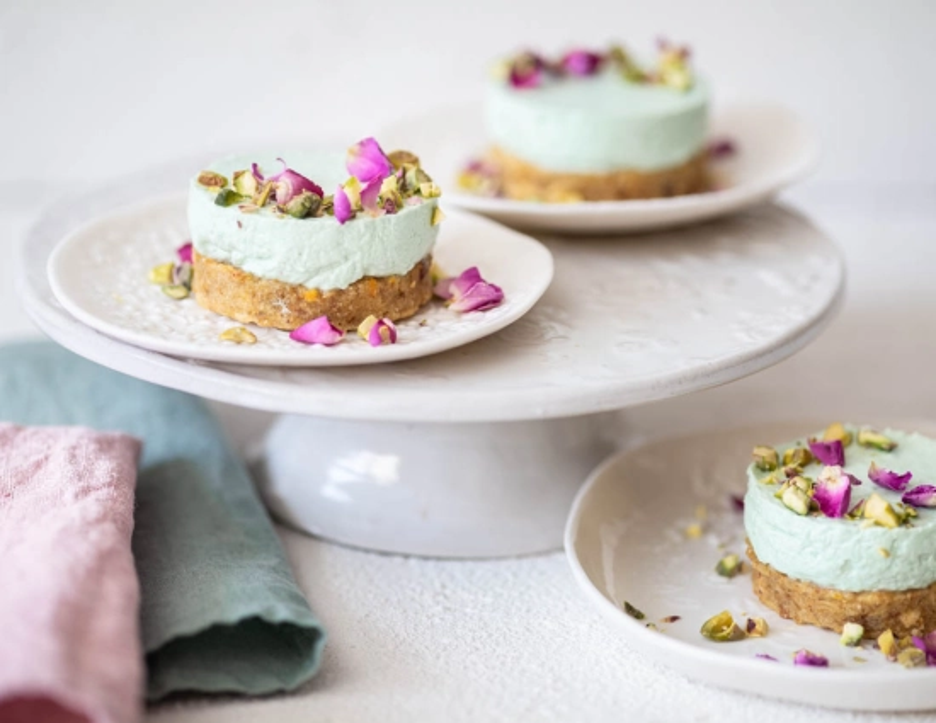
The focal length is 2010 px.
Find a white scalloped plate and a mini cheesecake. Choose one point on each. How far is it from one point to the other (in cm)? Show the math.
White scalloped plate: at (194, 332), depth: about 61.2 cm
Mini cheesecake: at (313, 237), depth: about 60.2 cm
Difference across the image: about 4.7 cm
Depth difference = 61.2 - 60.2 = 1.0 cm
Total distance = sqrt(difference across the image^2 + depth difference^2) = sqrt(4.7^2 + 1.0^2) = 4.8 cm
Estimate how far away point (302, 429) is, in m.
0.691
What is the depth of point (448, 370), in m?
0.604
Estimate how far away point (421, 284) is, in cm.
63.1
